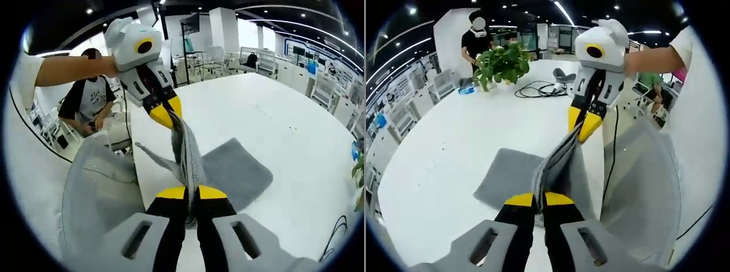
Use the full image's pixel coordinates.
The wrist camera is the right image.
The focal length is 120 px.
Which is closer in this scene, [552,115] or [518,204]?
[518,204]

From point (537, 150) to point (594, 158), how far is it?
0.180m

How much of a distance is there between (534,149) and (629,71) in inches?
13.09

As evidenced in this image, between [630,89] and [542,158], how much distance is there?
4.151m

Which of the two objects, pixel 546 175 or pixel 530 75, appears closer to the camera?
pixel 546 175

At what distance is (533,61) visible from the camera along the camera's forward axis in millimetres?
1405

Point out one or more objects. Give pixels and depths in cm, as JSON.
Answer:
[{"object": "plant", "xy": [503, 61], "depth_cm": 53.1}, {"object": "white table", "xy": [451, 130], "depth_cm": 44.9}, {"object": "towel", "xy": [512, 170], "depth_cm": 32.5}]

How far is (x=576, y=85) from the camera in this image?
18.9 cm

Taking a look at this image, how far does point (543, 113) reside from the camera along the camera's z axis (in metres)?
0.516

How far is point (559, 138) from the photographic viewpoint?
16.28 inches

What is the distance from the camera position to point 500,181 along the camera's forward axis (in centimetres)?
30.0

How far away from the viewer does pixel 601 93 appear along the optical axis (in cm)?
16.3

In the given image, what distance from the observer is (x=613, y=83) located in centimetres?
15.0

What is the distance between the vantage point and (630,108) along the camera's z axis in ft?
7.096

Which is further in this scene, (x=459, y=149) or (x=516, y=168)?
(x=459, y=149)

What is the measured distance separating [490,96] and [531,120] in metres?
0.380

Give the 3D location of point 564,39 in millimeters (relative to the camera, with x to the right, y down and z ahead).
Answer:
(1089, -5460, 4929)

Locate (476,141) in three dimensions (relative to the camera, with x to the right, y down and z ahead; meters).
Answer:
(-0.258, 0.010, 0.404)
